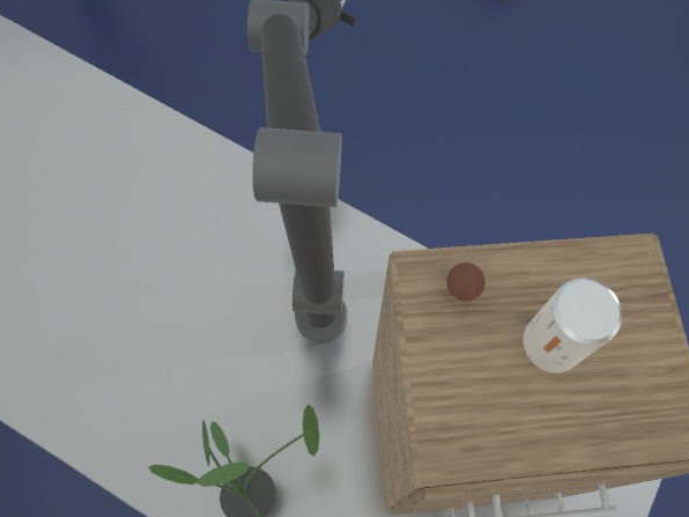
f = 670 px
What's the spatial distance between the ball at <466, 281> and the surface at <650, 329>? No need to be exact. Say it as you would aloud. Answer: Nine inches
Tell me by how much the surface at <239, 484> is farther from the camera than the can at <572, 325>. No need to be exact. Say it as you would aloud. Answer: Eighteen inches
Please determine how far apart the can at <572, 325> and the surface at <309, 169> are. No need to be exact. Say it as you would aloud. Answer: Eleven inches
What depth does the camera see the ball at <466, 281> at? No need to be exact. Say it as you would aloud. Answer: Twenty-eight inches
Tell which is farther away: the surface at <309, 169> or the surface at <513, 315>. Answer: The surface at <513, 315>
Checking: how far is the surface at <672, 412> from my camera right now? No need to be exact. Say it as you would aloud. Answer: Twenty-seven inches
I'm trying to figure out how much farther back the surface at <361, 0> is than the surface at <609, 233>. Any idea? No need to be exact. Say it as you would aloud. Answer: Sixteen inches
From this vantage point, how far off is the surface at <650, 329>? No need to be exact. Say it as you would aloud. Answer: Twenty-nine inches
